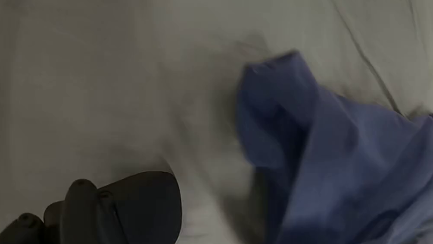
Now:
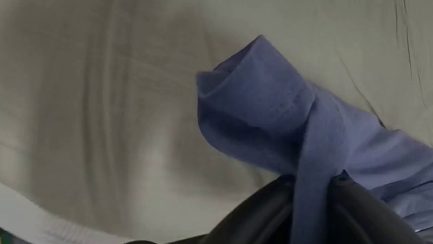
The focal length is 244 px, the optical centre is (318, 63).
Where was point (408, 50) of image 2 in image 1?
[412, 13]
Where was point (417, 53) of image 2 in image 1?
[420, 17]
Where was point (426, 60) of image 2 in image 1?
[428, 25]
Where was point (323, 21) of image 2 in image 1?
out of view
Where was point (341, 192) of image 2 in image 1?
on the gripper
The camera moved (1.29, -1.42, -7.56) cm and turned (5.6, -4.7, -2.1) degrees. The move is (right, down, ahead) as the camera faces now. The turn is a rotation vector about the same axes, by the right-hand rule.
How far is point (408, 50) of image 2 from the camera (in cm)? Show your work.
Same point in image 1: (412, 13)
Lens distortion: too large to triangulate
Depth ≈ 42.1 cm
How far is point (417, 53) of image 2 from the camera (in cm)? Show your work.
Same point in image 1: (420, 17)
Lens distortion: too large to triangulate
Depth ≈ 44.7 cm
